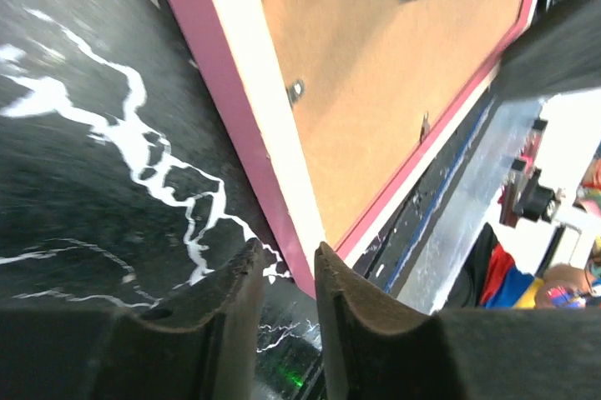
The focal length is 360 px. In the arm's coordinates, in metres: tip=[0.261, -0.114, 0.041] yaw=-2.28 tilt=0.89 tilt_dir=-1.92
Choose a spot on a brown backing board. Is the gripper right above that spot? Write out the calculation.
Brown backing board: pixel (386, 56)
Spot straight below the gripper: (247, 223)
Gap right in the picture ≈ 0.087 m
Gap up in the picture ≈ 0.059 m
Picture right, in the arm's axes = (cos(yaw), sin(yaw)) = (cos(-2.28), sin(-2.28)) = (-0.651, -0.759)
Picture up, in the arm's axes = (-sin(yaw), cos(yaw)) = (0.759, -0.651)
Move = gap right × picture right + gap up × picture up = 0.087 × (-0.651, -0.759) + 0.059 × (0.759, -0.651) = (-0.012, -0.104) m
New position = tip + move = (0.261, -0.114) + (-0.012, -0.104) = (0.249, -0.218) m
Distance to move = √((-0.012)² + (-0.104)²) = 0.105 m
Lined up (within 0.02 m)? 0.105 ≥ 0.02, so no
